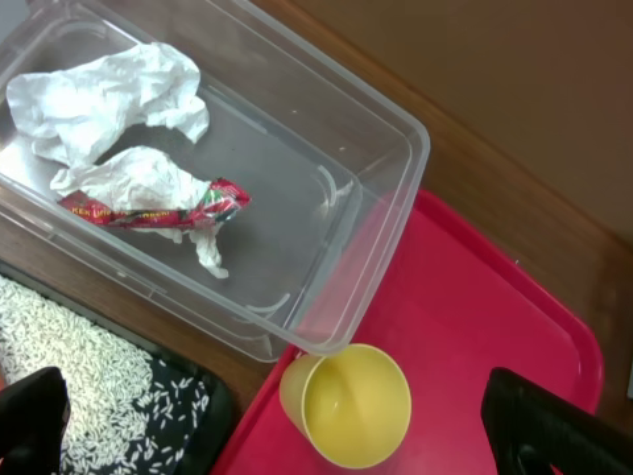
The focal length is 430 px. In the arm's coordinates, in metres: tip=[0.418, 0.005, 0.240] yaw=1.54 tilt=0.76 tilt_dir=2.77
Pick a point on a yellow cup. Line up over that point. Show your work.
Yellow cup: pixel (344, 389)
Going straight down, the gripper lands at: (178, 360)
Gap right in the image ~ 0.125 m
Gap up in the image ~ -0.021 m
Image right, in the arm's axes = (cos(yaw), sin(yaw)) = (cos(1.54), sin(1.54)) = (0.031, 1.000)
Image up, in the arm's axes = (-sin(yaw), cos(yaw)) = (-1.000, 0.031)
Move = gap right * image right + gap up * image up = 0.125 * (0.031, 1.000) + (-0.021) * (-1.000, 0.031) = (0.025, 0.124) m
New position = tip + move = (0.418, 0.005) + (0.025, 0.124) = (0.443, 0.129) m
Distance to move = sqrt(0.025**2 + 0.124**2) = 0.126 m
Lined up already (within 0.02 m)? 0.126 >= 0.02, so no
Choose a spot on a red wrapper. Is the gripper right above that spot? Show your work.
Red wrapper: pixel (223, 199)
Going straight down, the gripper lands at: (178, 360)
Gap right in the image ~ 0.020 m
Gap up in the image ~ 0.111 m
Image right, in the arm's axes = (cos(yaw), sin(yaw)) = (cos(1.54), sin(1.54)) = (0.031, 1.000)
Image up, in the arm's axes = (-sin(yaw), cos(yaw)) = (-1.000, 0.031)
Move = gap right * image right + gap up * image up = 0.020 * (0.031, 1.000) + 0.111 * (-1.000, 0.031) = (-0.110, 0.023) m
New position = tip + move = (0.418, 0.005) + (-0.110, 0.023) = (0.308, 0.028) m
Distance to move = sqrt((-0.110)**2 + 0.023**2) = 0.112 m
Lined up (within 0.02 m)? 0.112 >= 0.02, so no
